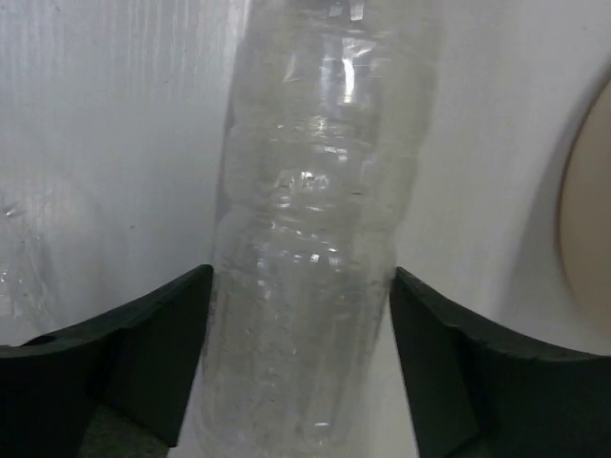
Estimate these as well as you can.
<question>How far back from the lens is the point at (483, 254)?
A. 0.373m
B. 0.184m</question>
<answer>B.</answer>
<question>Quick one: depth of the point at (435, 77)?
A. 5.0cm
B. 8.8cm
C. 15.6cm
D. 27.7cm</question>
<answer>C.</answer>
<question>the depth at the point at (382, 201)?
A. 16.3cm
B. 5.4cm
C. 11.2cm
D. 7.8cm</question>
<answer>A.</answer>
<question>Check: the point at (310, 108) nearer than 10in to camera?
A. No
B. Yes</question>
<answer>B.</answer>
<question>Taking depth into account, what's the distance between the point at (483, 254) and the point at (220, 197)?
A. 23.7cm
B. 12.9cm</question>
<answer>B.</answer>
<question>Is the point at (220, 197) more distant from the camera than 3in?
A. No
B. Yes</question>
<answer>B.</answer>
